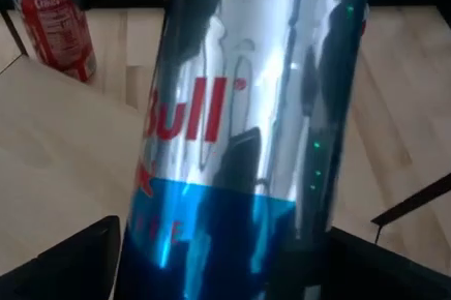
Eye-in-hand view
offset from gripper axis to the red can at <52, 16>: 137 mm left and 91 mm up
